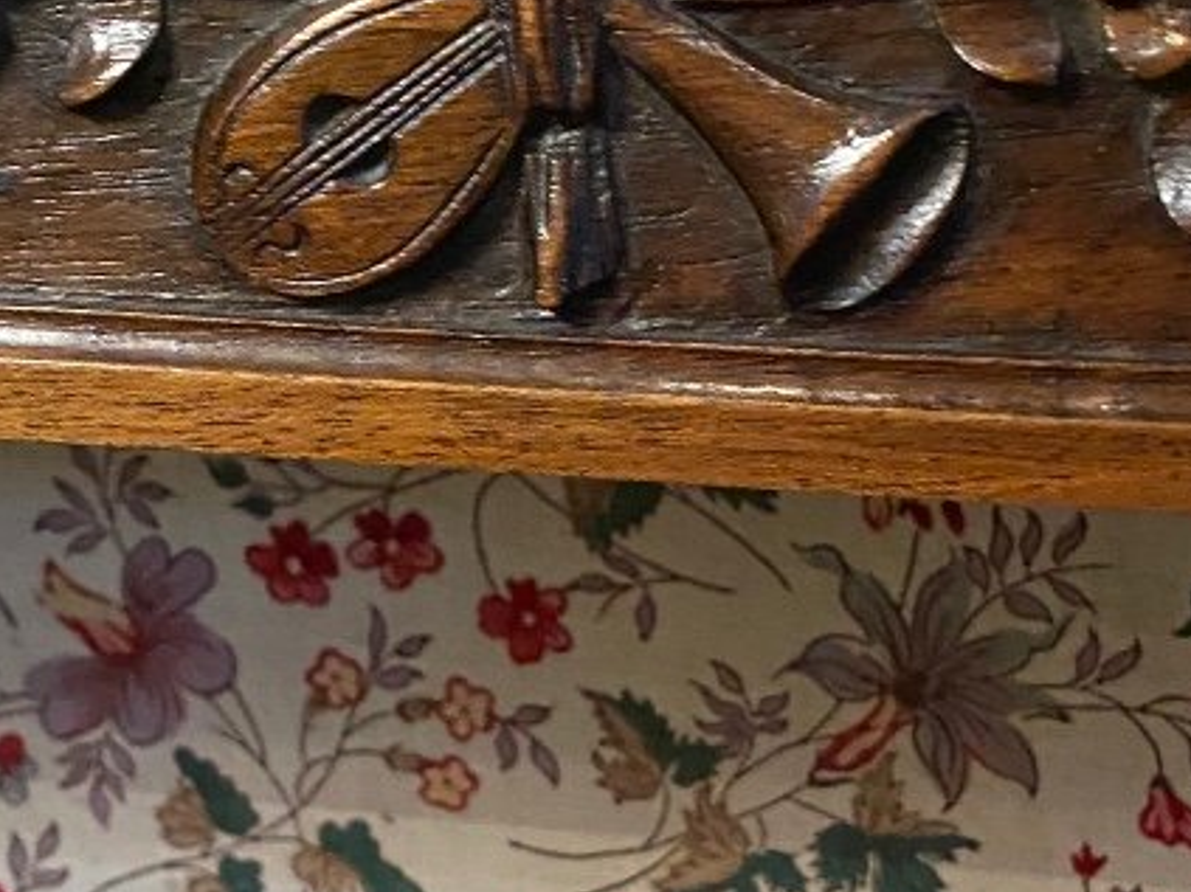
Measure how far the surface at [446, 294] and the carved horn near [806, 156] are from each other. about 5.7 cm
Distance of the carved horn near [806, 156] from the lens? about 47.4 cm
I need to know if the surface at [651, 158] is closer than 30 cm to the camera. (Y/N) N
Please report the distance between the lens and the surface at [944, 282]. about 47.7 cm
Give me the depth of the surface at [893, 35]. about 46.9 cm
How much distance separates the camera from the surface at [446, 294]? about 49.5 cm
